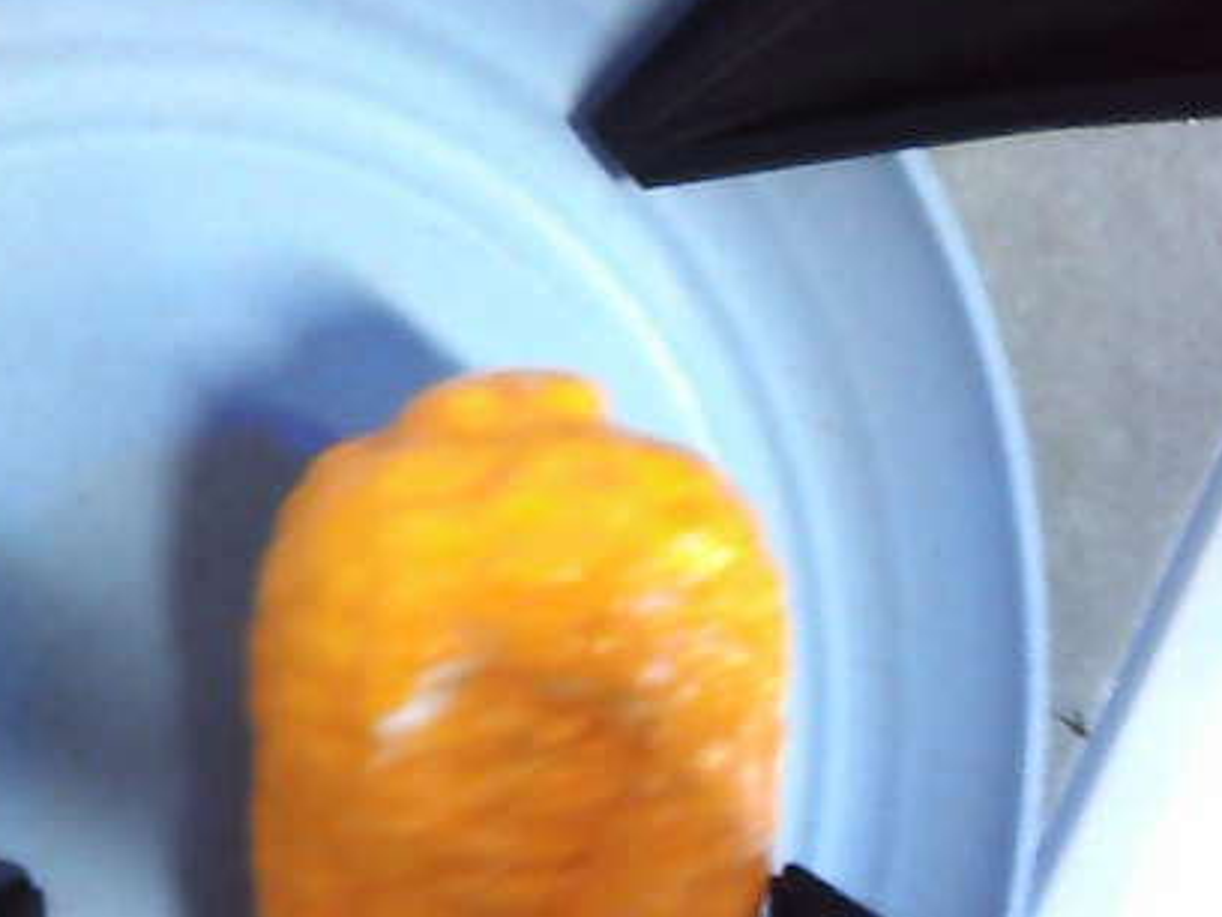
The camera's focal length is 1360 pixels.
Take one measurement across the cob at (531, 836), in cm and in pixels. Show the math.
Real size ≈ 4.6 cm
Edges: (253, 836), (774, 836)
Size in the image = 774 − 253 = 521 px
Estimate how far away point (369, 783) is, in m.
0.109
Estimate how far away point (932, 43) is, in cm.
14.4
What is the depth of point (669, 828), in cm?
11.1
